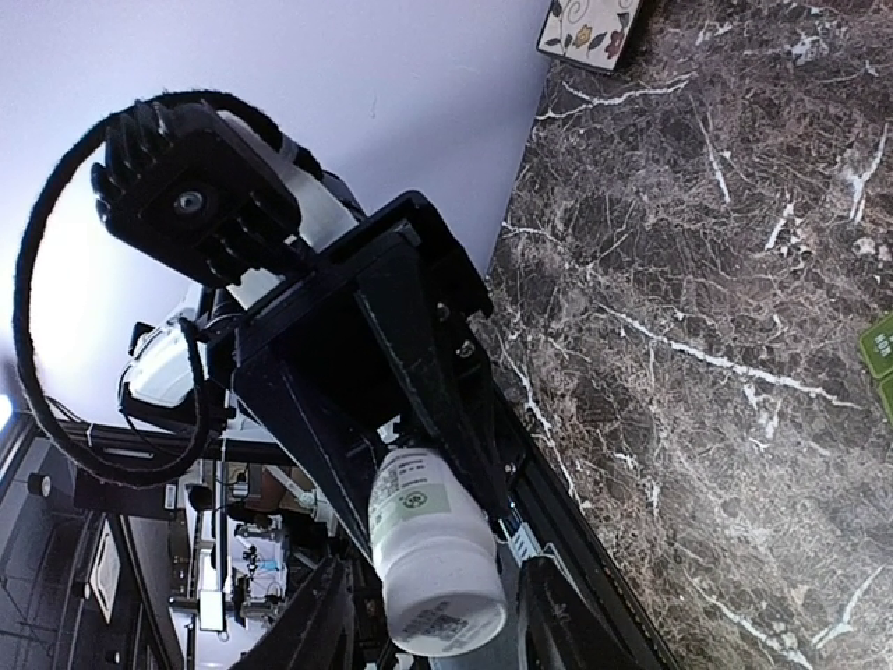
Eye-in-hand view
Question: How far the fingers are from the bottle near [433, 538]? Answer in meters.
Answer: 0.01 meters

